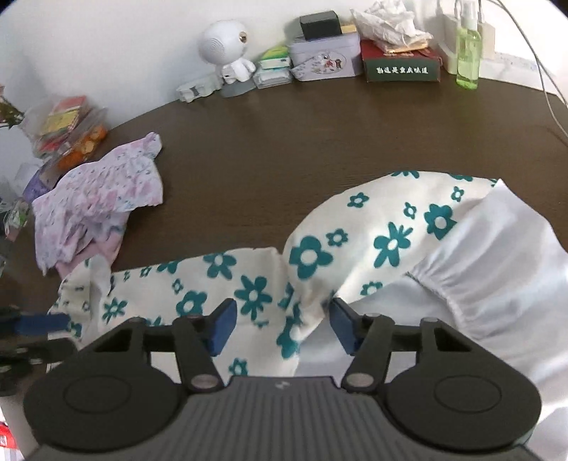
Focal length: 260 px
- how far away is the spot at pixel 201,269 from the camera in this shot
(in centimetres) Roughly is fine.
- 21 centimetres.
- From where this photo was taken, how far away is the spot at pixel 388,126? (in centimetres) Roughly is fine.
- 25 centimetres.
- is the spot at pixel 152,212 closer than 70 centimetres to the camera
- Yes.
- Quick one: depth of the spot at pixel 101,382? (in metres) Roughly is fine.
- 0.05 metres.
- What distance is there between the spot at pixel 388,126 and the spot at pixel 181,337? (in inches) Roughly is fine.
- 11 inches.
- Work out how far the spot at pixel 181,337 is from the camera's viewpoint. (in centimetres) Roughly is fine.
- 8 centimetres.
